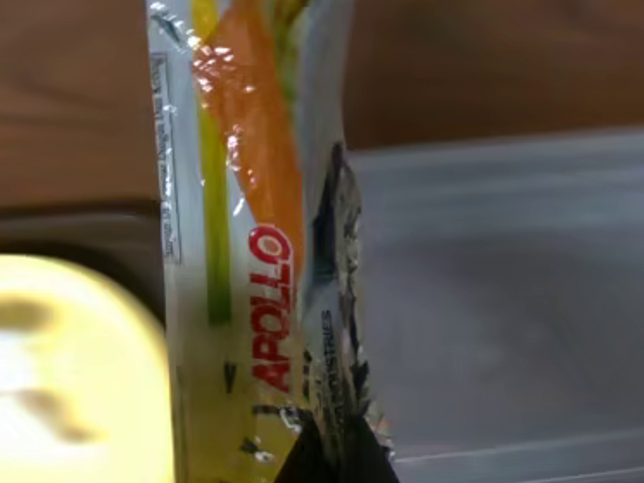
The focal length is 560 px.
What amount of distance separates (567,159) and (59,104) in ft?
0.98

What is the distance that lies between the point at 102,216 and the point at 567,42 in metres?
0.30

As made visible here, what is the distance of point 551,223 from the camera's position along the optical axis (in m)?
0.32

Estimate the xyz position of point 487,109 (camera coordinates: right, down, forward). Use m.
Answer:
(0.100, -0.079, 0.339)

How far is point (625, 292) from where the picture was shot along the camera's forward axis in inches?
12.10

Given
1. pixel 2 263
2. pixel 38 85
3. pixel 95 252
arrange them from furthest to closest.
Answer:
pixel 38 85, pixel 95 252, pixel 2 263

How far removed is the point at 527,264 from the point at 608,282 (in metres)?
0.05

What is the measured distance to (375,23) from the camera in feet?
1.15

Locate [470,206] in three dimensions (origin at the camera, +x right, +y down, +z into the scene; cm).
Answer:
(8.4, -2.0, 31.9)

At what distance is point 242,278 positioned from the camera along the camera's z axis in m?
0.10

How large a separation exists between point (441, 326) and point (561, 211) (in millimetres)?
98

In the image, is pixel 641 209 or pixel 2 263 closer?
pixel 2 263

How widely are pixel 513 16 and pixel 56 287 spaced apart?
0.31 meters

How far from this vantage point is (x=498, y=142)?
0.33m

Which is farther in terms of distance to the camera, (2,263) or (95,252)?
(95,252)

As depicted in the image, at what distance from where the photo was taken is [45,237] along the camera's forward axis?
305mm

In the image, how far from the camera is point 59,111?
12.89 inches

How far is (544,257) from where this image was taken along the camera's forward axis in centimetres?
31.1

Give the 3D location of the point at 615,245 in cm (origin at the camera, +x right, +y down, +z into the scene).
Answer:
(16.5, 0.3, 31.4)

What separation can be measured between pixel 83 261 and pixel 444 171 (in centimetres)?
20.7

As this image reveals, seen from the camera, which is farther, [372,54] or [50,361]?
[372,54]

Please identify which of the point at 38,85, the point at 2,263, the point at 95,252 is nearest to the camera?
the point at 2,263

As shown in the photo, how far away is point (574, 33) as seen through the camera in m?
0.35
